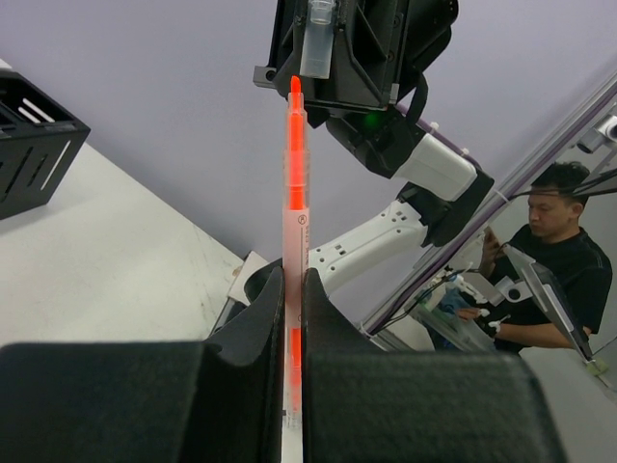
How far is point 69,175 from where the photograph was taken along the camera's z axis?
595 millimetres

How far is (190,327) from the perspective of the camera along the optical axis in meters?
0.516

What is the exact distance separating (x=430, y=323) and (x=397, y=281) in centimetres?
60.9

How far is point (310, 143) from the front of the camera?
0.727 metres

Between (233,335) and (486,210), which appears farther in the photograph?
(486,210)

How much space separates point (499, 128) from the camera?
2.305 feet

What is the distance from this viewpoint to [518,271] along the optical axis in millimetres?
810

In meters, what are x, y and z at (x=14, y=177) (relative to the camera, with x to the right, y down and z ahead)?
(-0.324, -0.062, 0.402)

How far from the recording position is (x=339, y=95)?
180 millimetres

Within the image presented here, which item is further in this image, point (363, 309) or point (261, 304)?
point (363, 309)

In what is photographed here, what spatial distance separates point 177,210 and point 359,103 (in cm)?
66.7

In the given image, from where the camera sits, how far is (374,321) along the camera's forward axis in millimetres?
812

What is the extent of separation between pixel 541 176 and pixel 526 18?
0.290 metres

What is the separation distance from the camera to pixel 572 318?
59.8 cm

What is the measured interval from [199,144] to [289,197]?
660mm

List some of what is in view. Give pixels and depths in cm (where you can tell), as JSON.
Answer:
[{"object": "small clear pen cap", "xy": [318, 39]}, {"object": "thin orange pen", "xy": [294, 174], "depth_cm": 13.6}, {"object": "black mesh box", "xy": [29, 145]}]

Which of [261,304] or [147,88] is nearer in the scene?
[261,304]

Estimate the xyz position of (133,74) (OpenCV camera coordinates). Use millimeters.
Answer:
(-342, -301, 703)
